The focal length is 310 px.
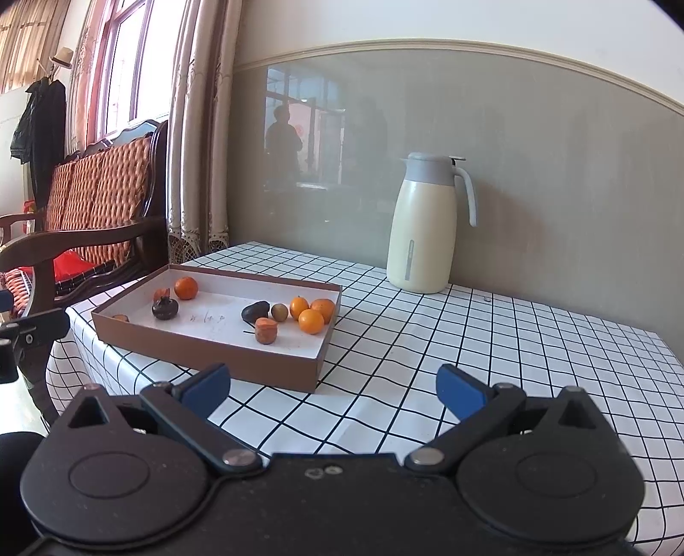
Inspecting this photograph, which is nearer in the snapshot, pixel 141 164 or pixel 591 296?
pixel 591 296

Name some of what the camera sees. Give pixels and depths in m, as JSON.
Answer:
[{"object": "dark round fruit", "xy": [165, 308], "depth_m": 0.444}, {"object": "dark oval fruit", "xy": [255, 311], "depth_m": 0.463}, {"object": "orange stub", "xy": [266, 330], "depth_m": 0.415}, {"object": "cream jug", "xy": [421, 231], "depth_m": 0.585}, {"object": "checked tablecloth", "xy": [470, 342], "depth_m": 0.459}]

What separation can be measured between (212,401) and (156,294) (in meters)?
0.457

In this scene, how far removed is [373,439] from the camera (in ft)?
0.920

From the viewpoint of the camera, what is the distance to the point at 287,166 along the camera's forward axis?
2.717 feet

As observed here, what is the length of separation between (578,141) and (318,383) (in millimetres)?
707

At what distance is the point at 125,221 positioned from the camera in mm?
869

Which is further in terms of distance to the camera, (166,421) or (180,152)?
(180,152)

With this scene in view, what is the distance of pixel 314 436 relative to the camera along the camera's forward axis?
28.1cm

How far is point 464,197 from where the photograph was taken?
2.081ft

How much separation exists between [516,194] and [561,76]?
0.320 m

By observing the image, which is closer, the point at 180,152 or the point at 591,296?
the point at 591,296

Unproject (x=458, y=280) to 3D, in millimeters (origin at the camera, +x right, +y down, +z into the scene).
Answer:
(289, -23, 710)

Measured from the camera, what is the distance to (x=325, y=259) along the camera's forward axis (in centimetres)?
79.7

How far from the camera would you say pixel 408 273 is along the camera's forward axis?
618 mm

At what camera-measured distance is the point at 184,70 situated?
27.74 inches

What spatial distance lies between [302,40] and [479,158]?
1.941ft

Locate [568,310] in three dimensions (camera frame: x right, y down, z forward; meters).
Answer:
(0.545, 0.047, 0.599)
